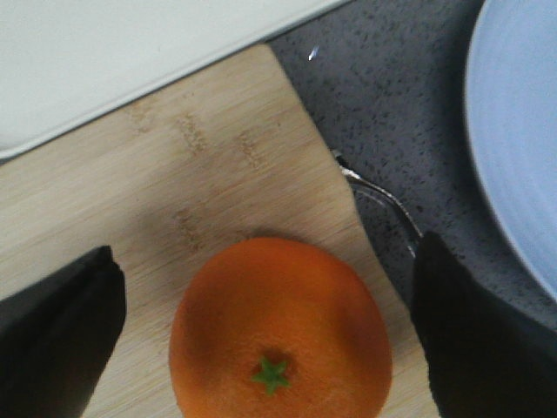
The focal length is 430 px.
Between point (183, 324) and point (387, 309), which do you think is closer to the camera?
point (183, 324)

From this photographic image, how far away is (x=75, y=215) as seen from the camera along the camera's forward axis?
7.00 inches

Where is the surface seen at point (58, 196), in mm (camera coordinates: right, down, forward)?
(-91, 3, 178)

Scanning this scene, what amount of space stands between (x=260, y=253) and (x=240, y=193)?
4.4 centimetres

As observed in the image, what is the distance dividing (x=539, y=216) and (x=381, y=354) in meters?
0.110

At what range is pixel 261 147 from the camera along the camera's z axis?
0.185 meters

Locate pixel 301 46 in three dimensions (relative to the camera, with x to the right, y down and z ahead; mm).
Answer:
(11, -70, 209)

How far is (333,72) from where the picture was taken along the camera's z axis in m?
0.208

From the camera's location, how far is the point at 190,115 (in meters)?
0.185

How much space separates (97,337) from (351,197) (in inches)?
4.72

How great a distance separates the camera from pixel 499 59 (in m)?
0.199

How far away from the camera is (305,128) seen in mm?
187

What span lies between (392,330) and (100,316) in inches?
4.90

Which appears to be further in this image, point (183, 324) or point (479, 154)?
point (479, 154)

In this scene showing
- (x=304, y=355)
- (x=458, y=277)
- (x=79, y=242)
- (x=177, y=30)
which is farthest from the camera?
(x=177, y=30)

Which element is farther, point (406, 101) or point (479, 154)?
point (406, 101)

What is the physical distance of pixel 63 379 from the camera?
7.8cm

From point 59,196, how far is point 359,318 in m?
0.130

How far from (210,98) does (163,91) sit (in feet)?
0.067

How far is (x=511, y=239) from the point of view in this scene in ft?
0.585

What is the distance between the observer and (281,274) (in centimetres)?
13.5

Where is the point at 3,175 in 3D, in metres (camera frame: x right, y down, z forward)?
(-0.114, -0.006, 0.178)

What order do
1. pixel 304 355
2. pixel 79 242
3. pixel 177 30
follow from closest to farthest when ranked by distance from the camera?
1. pixel 304 355
2. pixel 79 242
3. pixel 177 30
